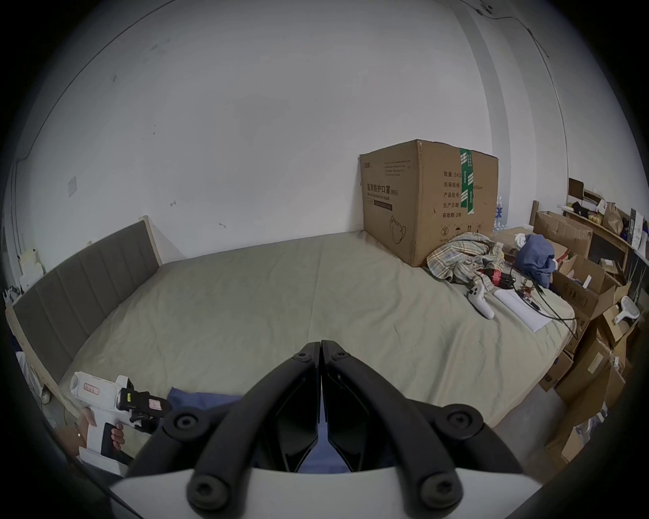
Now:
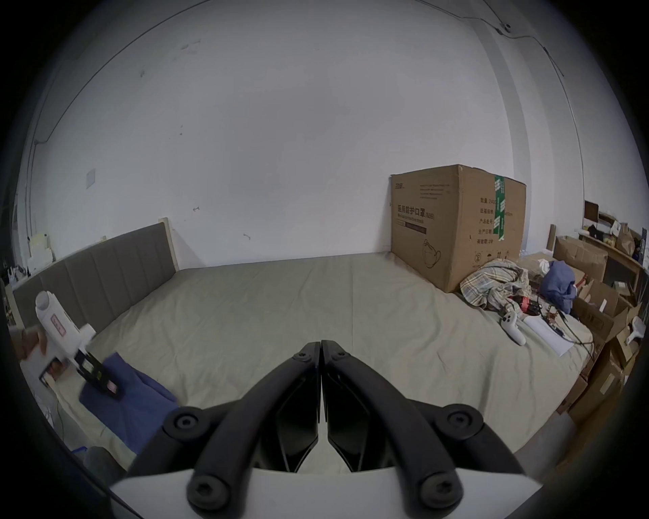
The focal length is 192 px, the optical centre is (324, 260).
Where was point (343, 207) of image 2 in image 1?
[313, 190]
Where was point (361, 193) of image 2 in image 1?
[330, 174]
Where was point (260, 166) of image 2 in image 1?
[230, 156]
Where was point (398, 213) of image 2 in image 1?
[367, 192]
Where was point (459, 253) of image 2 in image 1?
[423, 227]
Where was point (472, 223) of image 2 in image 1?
[435, 197]
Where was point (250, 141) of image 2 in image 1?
[219, 133]
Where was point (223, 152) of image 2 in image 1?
[194, 147]
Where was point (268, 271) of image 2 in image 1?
[243, 257]
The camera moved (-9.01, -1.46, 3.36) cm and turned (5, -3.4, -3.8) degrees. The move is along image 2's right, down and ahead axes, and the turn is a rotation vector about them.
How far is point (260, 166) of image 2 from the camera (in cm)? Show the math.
Same point in image 1: (230, 156)
Lens distortion: too large to triangulate
Estimated depth ≈ 98.8 cm
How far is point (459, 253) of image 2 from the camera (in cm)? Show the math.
Same point in image 1: (423, 227)
Lens distortion: too large to triangulate
Estimated depth ≈ 60.7 cm
